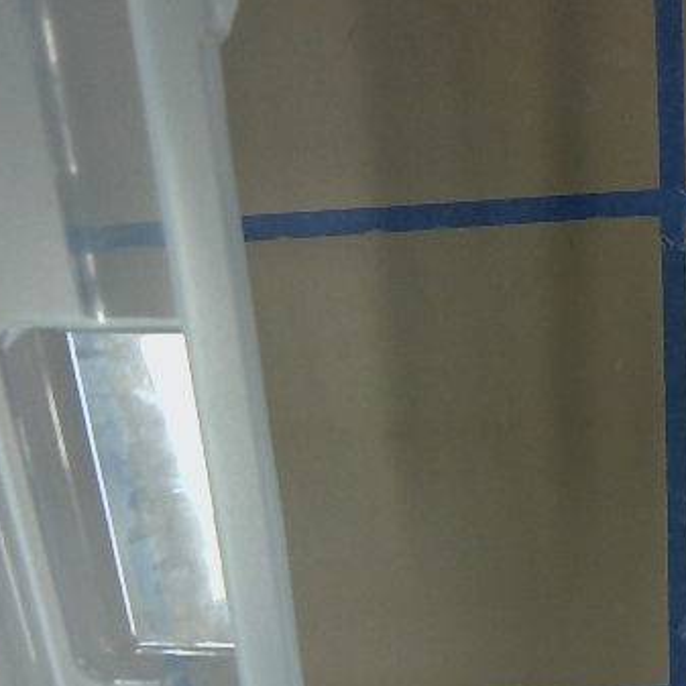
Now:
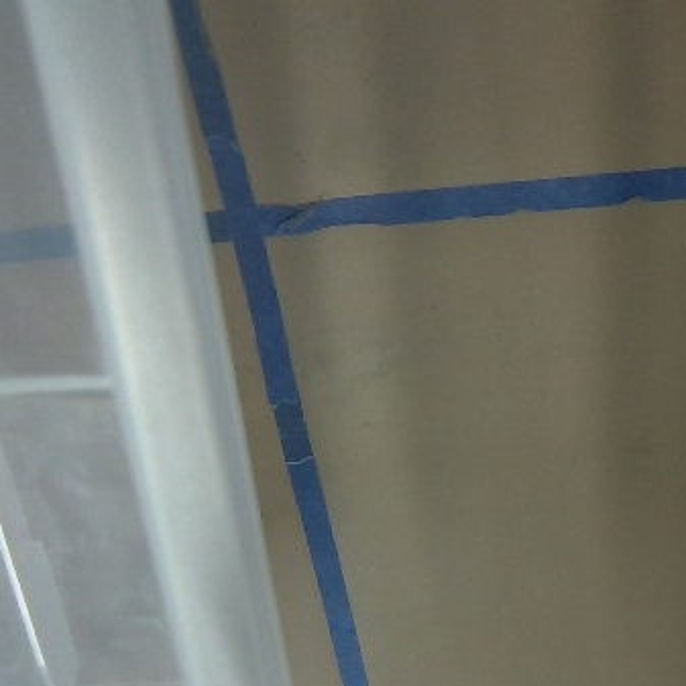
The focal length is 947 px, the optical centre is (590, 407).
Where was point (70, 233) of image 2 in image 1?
out of view
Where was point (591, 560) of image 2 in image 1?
[363, 528]
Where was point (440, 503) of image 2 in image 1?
hidden
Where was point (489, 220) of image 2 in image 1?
[260, 244]
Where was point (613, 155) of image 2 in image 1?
[357, 195]
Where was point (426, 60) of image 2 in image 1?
hidden
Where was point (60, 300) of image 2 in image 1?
out of view
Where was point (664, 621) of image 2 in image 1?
[428, 582]
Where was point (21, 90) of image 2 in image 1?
out of view
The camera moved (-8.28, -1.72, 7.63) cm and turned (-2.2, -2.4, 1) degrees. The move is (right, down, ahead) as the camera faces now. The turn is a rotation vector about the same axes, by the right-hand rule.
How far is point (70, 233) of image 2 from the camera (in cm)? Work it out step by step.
In image 1: out of view, so can't triangulate
Depth by eye: about 29.6 cm
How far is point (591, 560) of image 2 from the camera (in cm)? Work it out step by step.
In image 1: (363, 528)
Lens distortion: small
Corrected for the turn = (363, 528) rotated by (2.2, 2.4, -1) degrees = (407, 494)
Disparity in x = 407 - 591 = -184 px
Pixels from centre = 407 - 590 = -183 px
Depth = (focal length * move right - pixels from centre * move ahead) / disparity = (947 * (-8.28) - (-183) * 7.63) / (-184) = (-7841.16 - (-1396.29)) / (-184) = -6444.87 / (-184) = 35.0 cm
